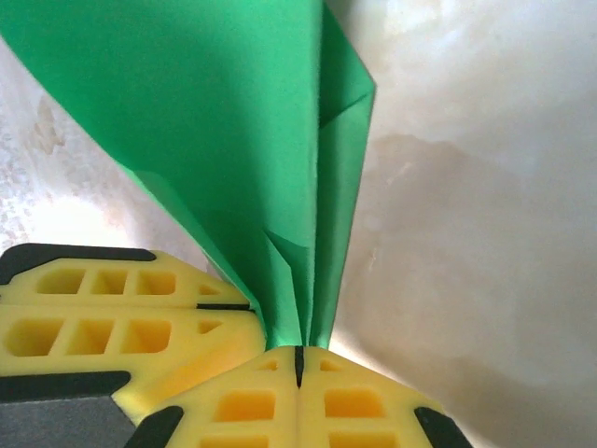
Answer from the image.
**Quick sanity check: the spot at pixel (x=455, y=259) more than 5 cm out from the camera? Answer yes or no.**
yes

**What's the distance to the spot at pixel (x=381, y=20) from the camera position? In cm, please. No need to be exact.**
7

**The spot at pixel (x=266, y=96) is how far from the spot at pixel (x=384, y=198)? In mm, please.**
33

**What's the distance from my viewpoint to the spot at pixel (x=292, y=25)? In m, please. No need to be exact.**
0.07

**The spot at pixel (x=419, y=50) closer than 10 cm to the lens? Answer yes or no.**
yes

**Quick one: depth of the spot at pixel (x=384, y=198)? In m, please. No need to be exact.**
0.08

